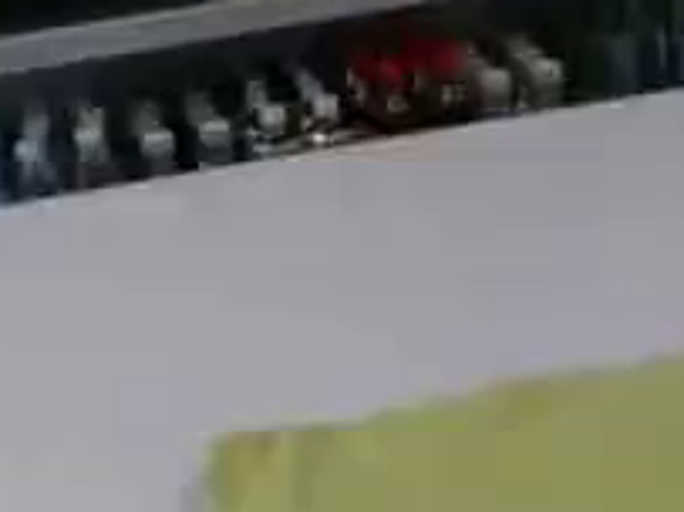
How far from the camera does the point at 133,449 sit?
40.2 cm

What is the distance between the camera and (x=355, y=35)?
1538 millimetres

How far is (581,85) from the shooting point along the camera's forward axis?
1.497 m

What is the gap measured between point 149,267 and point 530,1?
1139 mm

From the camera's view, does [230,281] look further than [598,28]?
No

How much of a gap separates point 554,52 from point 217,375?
1199mm

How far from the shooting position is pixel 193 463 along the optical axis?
389mm

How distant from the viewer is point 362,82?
56.75 inches

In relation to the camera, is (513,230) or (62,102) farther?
(62,102)

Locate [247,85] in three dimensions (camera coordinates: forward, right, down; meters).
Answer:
(1.503, -0.128, -0.227)

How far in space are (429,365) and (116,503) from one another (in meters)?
0.133

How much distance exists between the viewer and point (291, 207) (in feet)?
1.922

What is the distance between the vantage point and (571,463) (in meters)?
0.367

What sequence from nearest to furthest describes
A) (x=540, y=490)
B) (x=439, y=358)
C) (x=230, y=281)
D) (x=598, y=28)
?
(x=540, y=490)
(x=439, y=358)
(x=230, y=281)
(x=598, y=28)

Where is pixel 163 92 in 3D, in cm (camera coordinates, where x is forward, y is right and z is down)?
(154.8, -25.0, -22.5)

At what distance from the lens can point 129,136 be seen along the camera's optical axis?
1.441 m

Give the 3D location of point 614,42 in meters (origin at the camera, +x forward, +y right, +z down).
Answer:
(1.389, 0.330, -0.259)

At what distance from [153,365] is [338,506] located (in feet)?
0.424

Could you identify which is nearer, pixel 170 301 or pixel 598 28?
pixel 170 301

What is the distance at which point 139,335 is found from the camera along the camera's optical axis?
1.571 feet

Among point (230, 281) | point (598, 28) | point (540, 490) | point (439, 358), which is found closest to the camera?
point (540, 490)

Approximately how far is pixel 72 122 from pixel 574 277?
1079mm

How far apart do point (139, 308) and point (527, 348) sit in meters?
0.176
